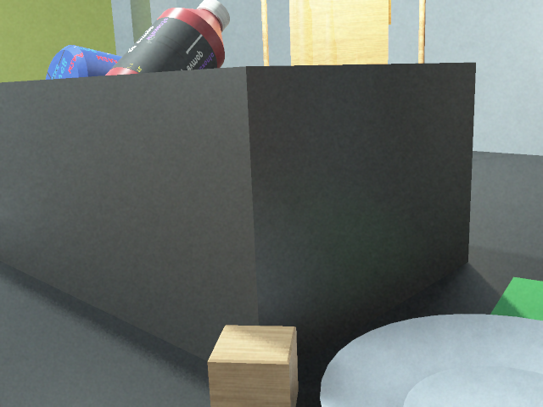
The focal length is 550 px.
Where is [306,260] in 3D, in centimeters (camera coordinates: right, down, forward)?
(2.0, 3.3, 31.5)

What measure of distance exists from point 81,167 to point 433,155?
0.845 ft

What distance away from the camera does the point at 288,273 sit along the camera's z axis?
11.98 inches

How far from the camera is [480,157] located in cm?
106.2

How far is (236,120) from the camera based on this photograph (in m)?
0.274

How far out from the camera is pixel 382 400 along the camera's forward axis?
10.58 inches

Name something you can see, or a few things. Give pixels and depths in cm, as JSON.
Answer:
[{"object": "block", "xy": [254, 367], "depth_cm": 25.3}]

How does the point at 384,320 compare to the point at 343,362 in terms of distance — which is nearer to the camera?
the point at 343,362

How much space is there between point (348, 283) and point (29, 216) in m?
0.287

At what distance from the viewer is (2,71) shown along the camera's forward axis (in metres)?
2.202

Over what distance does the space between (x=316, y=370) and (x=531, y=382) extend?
11.3 centimetres

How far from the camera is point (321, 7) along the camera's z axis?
3.183 feet

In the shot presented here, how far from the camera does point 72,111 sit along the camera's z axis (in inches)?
15.20

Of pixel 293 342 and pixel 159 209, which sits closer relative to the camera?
pixel 293 342

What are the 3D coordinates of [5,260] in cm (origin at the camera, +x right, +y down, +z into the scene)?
(-25.7, 5.5, 53.2)

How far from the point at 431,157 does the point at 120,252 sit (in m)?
0.235

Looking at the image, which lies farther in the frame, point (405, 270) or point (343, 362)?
point (405, 270)

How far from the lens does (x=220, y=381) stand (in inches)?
10.10
